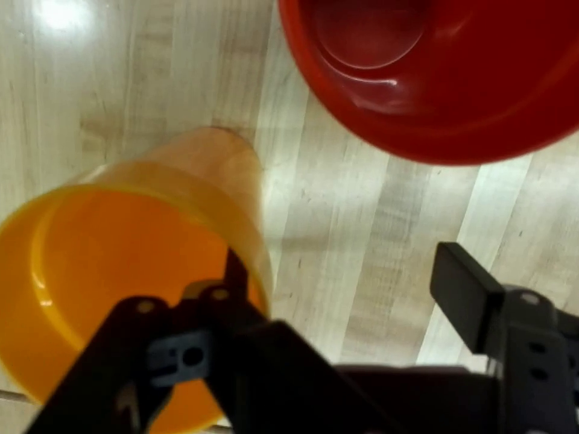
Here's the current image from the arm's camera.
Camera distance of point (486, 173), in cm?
26.7
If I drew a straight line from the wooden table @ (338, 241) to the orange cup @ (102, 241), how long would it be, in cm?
14.3
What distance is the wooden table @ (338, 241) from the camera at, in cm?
27.9
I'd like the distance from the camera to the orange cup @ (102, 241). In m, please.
0.192
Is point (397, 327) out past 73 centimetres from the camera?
No.
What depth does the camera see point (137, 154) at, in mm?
257
